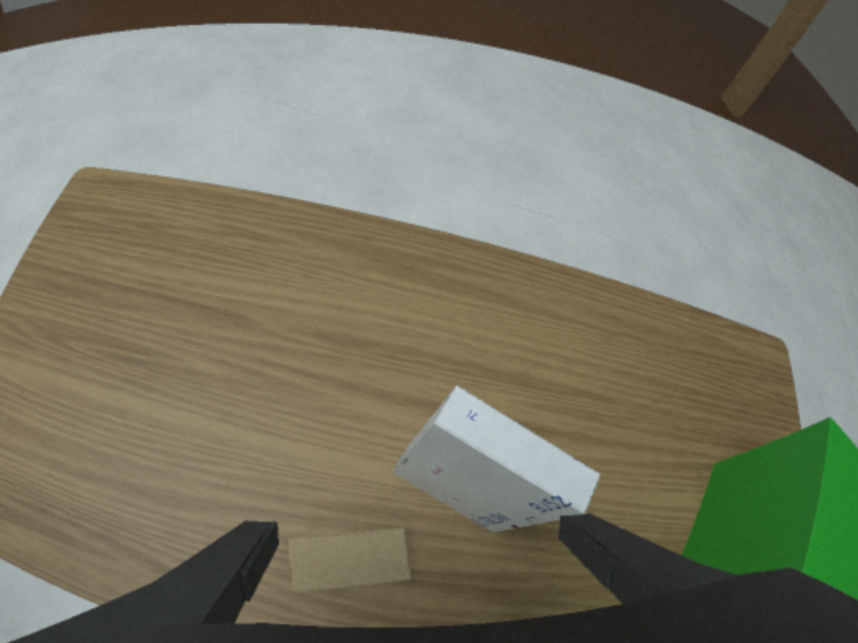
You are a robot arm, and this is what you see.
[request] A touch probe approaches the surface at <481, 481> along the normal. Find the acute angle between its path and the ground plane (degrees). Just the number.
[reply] 0
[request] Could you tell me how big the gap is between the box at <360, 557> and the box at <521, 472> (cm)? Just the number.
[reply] 2.1
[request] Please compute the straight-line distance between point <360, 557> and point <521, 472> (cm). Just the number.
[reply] 9.8
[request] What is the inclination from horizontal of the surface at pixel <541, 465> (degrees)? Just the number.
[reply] 0
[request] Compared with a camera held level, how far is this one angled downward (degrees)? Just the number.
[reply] 59
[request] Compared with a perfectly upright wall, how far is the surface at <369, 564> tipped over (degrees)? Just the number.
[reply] 90
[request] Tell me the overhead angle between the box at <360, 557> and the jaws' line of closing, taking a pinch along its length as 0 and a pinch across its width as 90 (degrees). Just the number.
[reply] 7
